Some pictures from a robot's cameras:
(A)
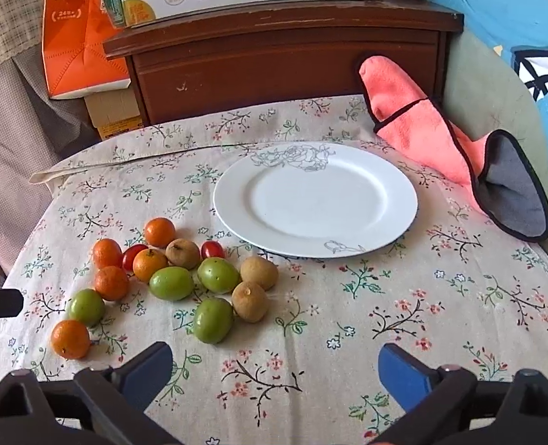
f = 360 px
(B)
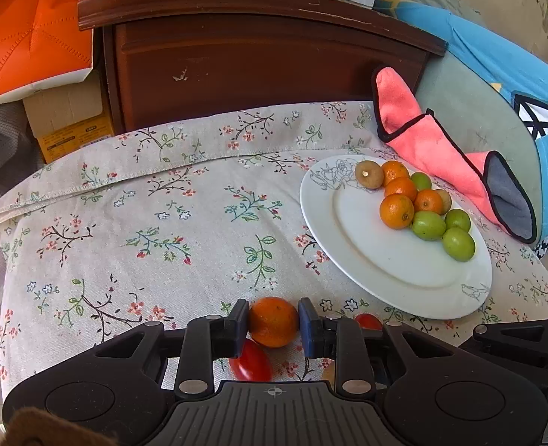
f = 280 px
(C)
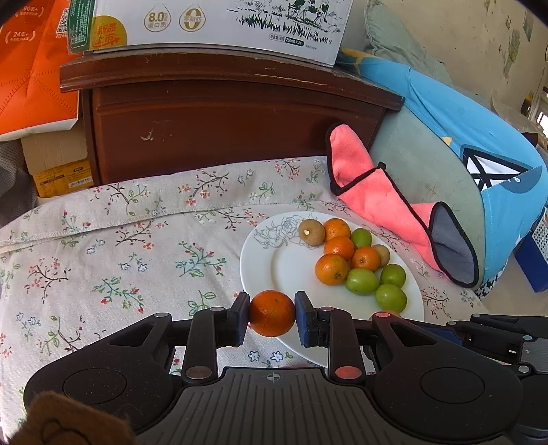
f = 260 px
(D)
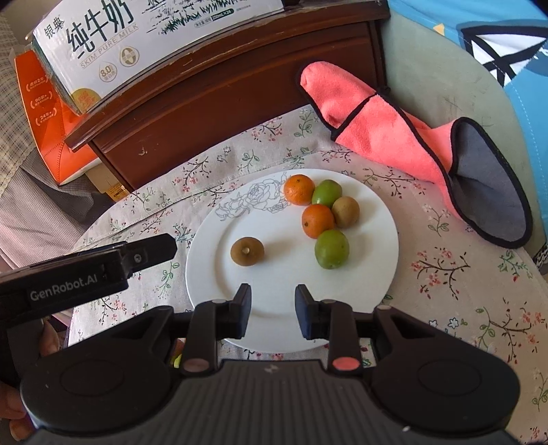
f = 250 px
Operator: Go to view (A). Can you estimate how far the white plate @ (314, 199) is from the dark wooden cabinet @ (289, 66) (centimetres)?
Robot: 21.7cm
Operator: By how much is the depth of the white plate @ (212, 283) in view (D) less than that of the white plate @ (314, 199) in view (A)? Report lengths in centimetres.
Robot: 13.5cm
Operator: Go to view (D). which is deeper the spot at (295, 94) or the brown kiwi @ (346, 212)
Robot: the spot at (295, 94)
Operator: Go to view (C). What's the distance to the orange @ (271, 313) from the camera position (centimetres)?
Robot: 13.8cm
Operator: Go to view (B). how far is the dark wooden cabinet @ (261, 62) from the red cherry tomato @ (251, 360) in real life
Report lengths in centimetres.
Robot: 28.0cm
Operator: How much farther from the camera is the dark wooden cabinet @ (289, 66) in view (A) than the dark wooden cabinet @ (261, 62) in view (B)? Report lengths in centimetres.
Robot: 20.4cm
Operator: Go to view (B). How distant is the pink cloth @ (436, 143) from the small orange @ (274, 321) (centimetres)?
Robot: 35.7cm
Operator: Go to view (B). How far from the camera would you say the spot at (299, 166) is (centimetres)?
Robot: 28.5cm
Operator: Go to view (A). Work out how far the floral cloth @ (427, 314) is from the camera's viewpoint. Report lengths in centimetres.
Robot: 25.3cm
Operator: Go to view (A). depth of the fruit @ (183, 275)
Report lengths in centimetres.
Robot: 28.0cm
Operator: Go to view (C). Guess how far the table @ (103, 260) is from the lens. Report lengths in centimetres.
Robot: 21.0cm
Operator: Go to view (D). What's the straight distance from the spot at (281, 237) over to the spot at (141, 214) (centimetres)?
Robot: 23.6cm
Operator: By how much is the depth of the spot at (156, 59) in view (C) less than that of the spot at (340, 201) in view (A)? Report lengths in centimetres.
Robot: 18.8cm
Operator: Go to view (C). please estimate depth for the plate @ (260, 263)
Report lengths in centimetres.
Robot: 23.9cm
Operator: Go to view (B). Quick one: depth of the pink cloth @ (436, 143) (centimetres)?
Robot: 34.5cm
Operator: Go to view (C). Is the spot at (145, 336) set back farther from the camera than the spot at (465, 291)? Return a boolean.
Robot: false
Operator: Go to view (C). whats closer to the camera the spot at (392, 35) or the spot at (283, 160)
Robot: the spot at (283, 160)
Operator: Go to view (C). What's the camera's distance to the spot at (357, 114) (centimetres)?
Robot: 36.2cm
